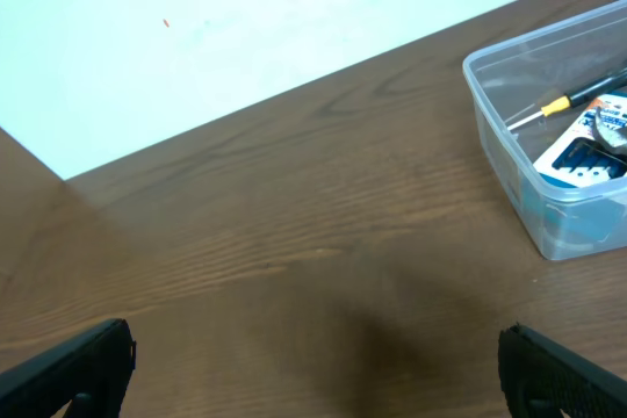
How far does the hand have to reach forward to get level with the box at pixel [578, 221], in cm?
Close to 15.2 centimeters.
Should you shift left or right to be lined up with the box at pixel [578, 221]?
Right!
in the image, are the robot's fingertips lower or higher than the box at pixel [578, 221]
The robot's fingertips are lower in the image.
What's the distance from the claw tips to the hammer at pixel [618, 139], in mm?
About 343 millimeters from the hammer at pixel [618, 139].
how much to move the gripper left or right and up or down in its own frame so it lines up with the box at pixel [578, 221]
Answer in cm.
Shift 17.6 centimeters right and 4.5 centimeters down.
